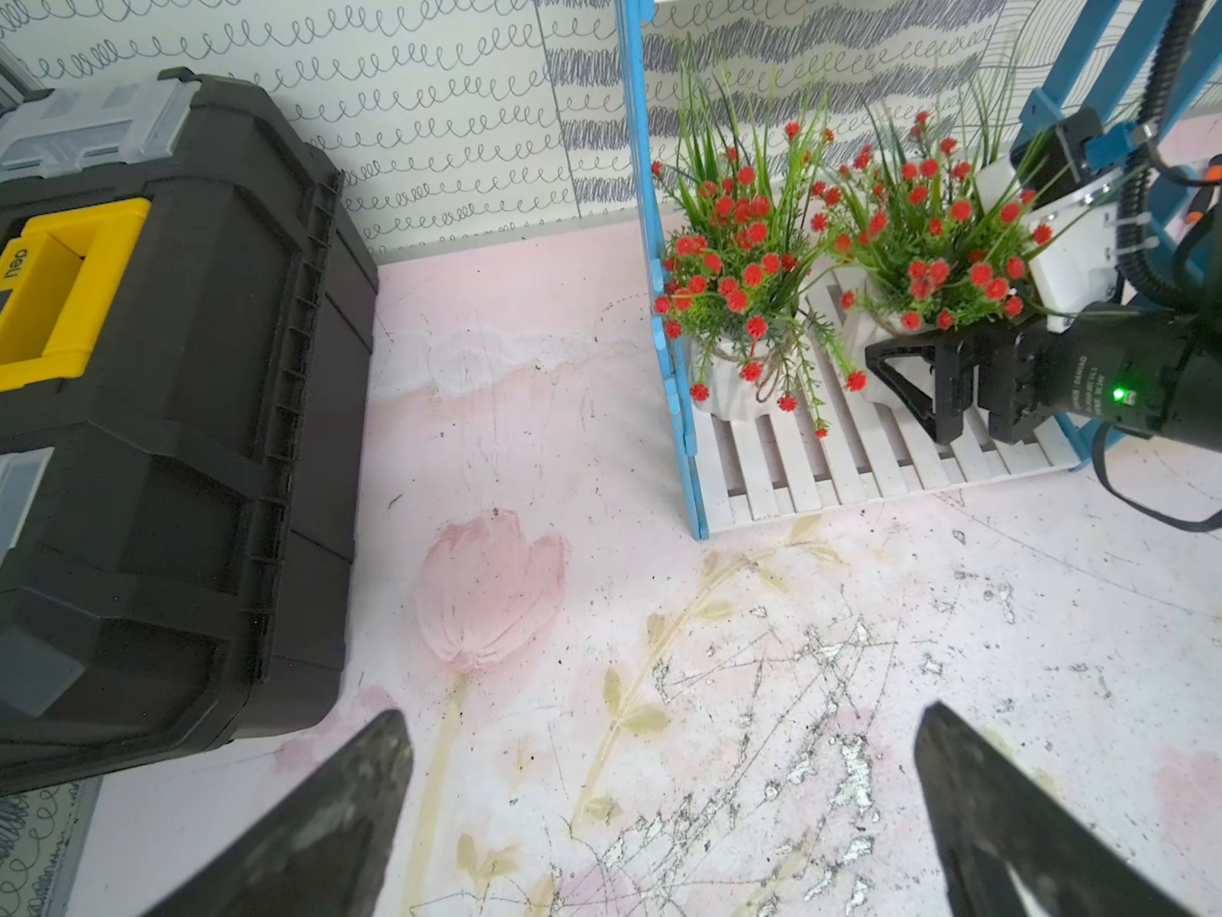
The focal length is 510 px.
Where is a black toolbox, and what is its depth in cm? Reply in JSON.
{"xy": [162, 475], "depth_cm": 23.5}
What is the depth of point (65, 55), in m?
0.374
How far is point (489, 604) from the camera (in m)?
0.357
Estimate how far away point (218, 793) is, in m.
0.314
